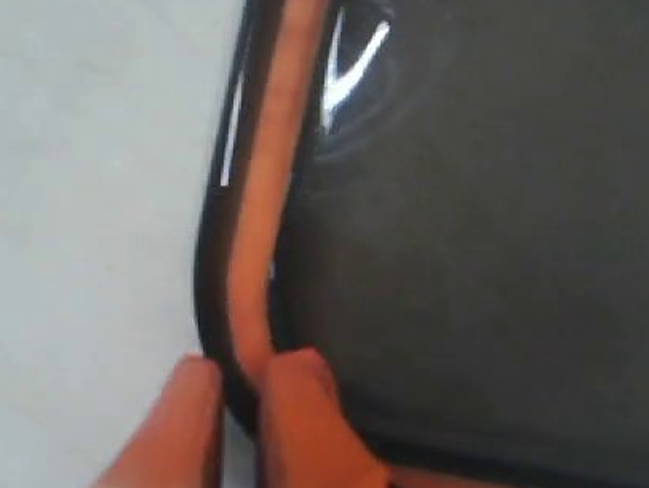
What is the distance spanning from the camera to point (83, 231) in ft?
0.409

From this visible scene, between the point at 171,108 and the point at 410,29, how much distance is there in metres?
0.040

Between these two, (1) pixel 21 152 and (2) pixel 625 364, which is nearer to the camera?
(1) pixel 21 152

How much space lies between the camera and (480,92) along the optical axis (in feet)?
0.429

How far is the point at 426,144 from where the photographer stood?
131mm

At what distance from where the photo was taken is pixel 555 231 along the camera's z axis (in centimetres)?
13.7

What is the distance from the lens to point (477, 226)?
13.5 cm

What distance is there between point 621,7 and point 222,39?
65 millimetres

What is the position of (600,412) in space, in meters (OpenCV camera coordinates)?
(0.047, 0.029, 0.144)

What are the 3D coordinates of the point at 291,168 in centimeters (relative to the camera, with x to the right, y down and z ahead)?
(-0.5, -1.2, 12.7)

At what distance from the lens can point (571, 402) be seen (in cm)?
14.2

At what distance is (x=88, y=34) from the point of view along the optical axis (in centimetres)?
11.9

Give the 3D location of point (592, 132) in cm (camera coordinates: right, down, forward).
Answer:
(4.4, -1.9, 13.5)

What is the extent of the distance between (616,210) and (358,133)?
0.151 ft

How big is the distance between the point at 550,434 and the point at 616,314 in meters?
0.023

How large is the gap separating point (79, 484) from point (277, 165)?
0.064 metres

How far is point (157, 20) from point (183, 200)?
29mm

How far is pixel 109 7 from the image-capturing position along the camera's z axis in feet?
0.390

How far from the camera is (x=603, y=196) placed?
13.8 centimetres
